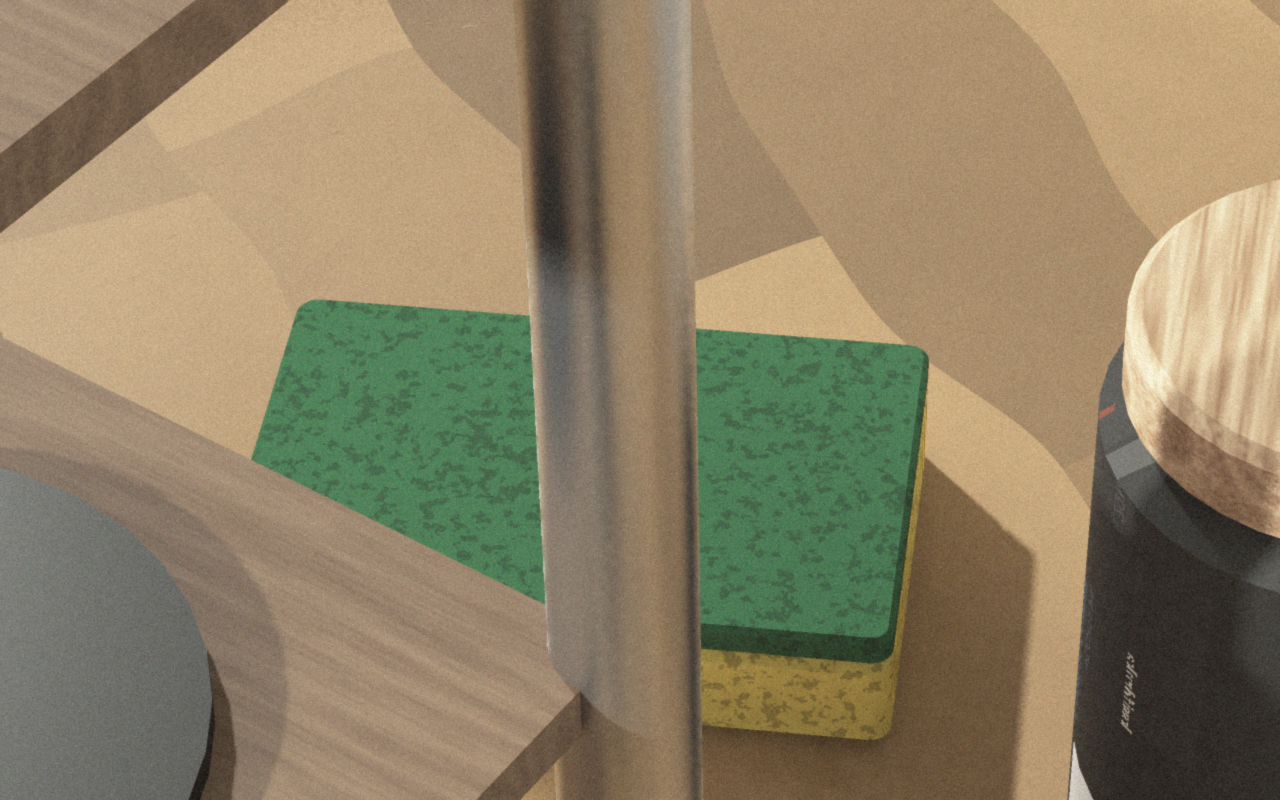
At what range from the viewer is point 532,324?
16.86 inches

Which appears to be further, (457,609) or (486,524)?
(486,524)

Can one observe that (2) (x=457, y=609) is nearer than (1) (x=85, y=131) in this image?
No

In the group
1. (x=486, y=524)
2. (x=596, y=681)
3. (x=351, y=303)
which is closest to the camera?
(x=596, y=681)

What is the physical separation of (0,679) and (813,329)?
0.939ft

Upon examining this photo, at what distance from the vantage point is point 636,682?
45.8 centimetres

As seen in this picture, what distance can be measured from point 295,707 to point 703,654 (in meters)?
0.182

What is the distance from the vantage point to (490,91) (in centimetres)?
77.5

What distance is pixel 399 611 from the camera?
472 mm

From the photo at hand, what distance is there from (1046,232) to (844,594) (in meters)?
0.130

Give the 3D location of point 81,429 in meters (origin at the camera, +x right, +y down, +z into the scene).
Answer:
(-0.072, 0.004, 0.497)

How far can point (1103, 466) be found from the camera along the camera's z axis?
1.751ft

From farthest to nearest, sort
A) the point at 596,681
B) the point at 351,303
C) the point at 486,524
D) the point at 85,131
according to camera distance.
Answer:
the point at 351,303, the point at 486,524, the point at 596,681, the point at 85,131

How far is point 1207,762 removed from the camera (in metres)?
0.540

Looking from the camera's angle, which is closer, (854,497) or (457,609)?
(457,609)

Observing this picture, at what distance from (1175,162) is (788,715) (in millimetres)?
170

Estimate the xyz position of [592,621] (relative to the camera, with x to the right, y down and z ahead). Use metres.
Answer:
(-0.006, 0.026, 0.452)

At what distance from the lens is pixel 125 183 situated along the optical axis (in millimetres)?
756

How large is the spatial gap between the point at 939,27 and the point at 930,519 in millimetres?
142

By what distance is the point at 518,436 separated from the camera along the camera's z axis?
26.12 inches

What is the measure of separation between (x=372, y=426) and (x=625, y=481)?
0.235 meters

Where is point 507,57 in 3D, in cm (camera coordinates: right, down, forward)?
(-2.7, -6.9, 78.3)

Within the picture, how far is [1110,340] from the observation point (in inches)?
28.20
